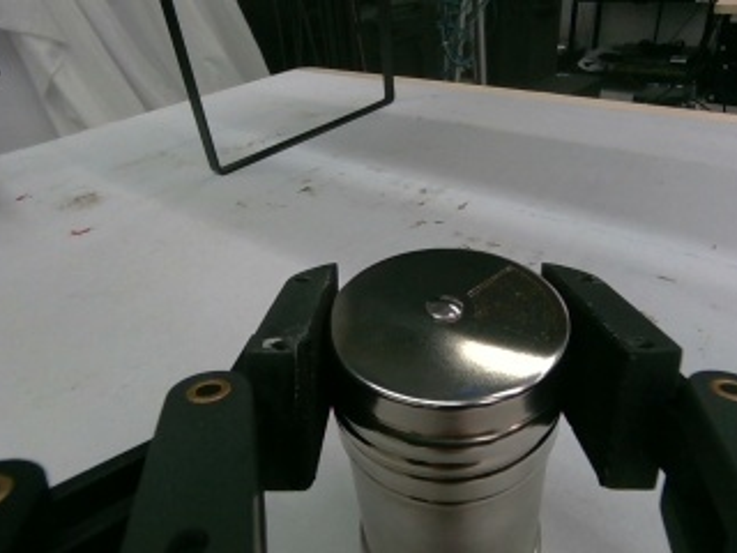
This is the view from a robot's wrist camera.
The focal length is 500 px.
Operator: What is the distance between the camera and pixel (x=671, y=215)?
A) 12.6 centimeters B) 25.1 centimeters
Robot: B)
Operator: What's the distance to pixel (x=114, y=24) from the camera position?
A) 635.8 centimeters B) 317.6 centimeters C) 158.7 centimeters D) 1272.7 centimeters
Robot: C)
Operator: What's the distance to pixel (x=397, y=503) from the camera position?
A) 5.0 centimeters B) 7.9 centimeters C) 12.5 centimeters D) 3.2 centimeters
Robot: B)
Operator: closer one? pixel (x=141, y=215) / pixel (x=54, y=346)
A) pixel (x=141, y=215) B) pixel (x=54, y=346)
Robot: B)
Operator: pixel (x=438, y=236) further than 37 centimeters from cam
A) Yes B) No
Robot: B)
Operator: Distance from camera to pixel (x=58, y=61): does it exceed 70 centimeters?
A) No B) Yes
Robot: B)
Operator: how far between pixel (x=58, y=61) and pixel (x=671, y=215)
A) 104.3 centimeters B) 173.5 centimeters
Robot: B)
